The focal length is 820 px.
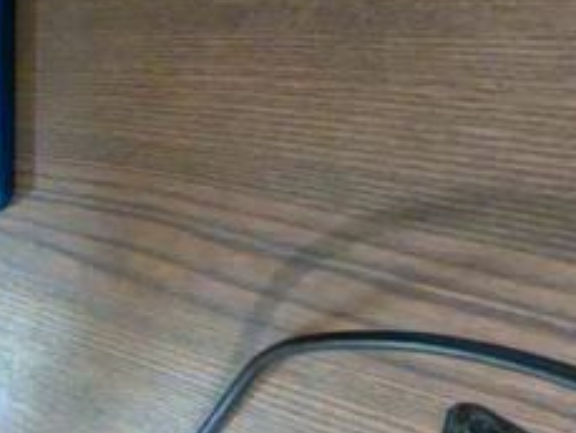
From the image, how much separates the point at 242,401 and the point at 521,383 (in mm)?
80

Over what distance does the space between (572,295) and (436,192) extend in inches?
1.47

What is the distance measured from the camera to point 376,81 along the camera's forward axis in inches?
8.71

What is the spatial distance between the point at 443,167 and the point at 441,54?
28mm

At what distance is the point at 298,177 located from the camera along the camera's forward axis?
0.774ft

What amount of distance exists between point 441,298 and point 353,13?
0.249 feet

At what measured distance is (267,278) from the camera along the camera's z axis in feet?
0.81

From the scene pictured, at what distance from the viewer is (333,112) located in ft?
0.75

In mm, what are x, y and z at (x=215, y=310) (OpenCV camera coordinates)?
(-23, 29, 256)

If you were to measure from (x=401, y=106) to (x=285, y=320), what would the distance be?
0.07 meters

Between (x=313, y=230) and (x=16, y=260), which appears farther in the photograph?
(x=16, y=260)

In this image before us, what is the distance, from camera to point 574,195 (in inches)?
8.08

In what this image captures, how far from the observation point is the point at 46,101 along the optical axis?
0.904 ft

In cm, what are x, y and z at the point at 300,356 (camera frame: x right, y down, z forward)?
(0.2, 3.9, 24.5)

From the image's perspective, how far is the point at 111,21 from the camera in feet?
0.84

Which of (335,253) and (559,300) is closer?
(559,300)

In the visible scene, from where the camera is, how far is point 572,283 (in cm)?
20.9

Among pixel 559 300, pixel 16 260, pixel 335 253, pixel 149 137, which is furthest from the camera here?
pixel 16 260

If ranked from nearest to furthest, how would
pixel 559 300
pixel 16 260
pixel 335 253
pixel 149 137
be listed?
pixel 559 300, pixel 335 253, pixel 149 137, pixel 16 260

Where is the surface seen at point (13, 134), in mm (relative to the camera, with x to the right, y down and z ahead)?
(-99, -29, 284)

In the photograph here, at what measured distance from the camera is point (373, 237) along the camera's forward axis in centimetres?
22.9

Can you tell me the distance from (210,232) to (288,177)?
3.2 cm

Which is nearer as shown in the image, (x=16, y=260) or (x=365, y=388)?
(x=365, y=388)
